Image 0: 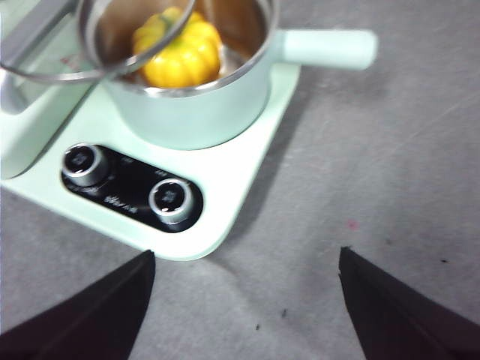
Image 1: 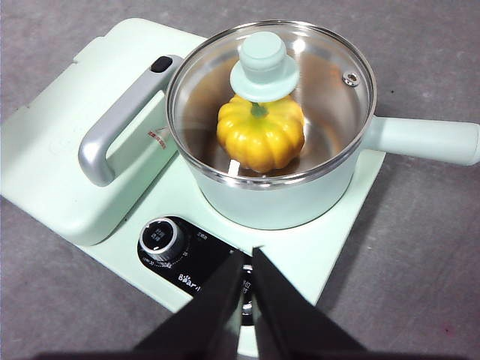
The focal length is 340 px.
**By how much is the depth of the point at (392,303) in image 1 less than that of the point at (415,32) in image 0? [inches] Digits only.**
5.6

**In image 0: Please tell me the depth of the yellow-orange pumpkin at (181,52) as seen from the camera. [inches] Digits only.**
11.7

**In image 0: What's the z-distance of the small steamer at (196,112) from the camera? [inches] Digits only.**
10.3

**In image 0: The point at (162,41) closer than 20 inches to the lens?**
yes

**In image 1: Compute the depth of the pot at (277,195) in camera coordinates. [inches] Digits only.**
9.3

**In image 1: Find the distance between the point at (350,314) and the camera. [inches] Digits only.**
12.1

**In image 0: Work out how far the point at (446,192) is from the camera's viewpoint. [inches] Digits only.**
14.0

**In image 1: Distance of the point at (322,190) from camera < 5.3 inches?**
no

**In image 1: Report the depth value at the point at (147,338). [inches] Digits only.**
2.8

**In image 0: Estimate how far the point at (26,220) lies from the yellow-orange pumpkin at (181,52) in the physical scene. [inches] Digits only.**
9.0

